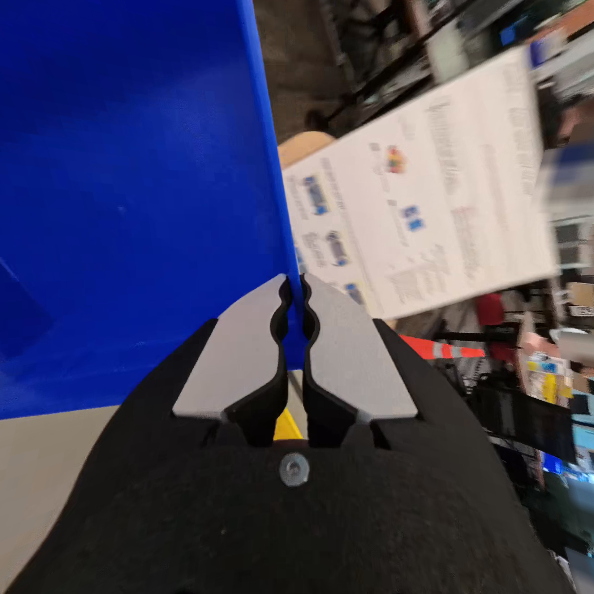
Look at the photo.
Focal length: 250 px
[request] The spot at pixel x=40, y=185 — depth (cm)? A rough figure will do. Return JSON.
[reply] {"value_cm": 18}
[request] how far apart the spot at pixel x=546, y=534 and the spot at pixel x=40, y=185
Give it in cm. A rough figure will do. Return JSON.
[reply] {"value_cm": 400}
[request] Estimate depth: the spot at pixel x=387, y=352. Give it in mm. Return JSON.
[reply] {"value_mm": 81}
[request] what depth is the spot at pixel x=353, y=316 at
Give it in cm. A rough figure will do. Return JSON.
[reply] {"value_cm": 10}
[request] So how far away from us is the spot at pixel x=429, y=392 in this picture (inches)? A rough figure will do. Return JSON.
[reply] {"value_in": 3}
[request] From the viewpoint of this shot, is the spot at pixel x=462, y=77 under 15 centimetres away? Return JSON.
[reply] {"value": false}
